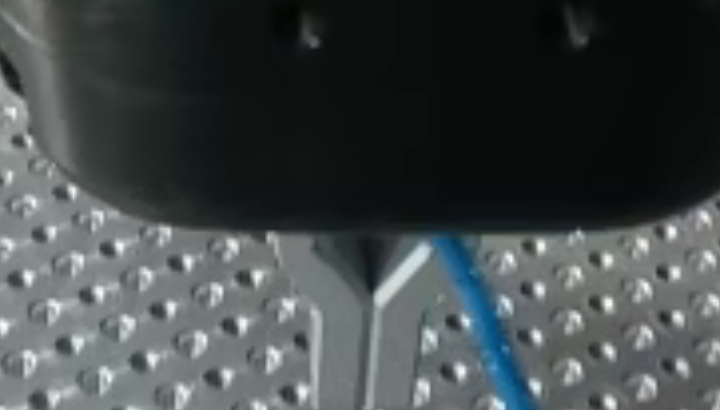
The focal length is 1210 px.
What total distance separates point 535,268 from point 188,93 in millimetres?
289

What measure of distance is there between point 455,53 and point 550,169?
0.013m

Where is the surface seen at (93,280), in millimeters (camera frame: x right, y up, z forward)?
(-74, -21, 330)

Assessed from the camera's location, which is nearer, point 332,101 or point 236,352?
point 332,101

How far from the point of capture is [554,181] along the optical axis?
93 mm

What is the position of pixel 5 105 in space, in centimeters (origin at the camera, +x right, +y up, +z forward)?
(-11.3, 3.2, 38.5)

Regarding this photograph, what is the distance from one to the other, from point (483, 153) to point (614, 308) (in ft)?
0.905

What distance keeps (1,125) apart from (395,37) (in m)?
0.317

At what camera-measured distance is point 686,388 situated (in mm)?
336

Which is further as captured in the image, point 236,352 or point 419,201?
point 236,352

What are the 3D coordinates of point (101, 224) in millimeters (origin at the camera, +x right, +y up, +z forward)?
(-75, -6, 348)

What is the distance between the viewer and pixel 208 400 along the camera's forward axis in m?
0.303

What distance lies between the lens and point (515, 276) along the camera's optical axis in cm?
36.0

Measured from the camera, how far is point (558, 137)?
90 mm

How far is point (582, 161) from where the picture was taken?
3.60 inches

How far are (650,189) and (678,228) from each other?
30.7 cm

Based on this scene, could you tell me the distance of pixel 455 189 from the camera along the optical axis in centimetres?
9.2

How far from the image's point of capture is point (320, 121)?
0.087 m

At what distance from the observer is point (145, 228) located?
0.350 m
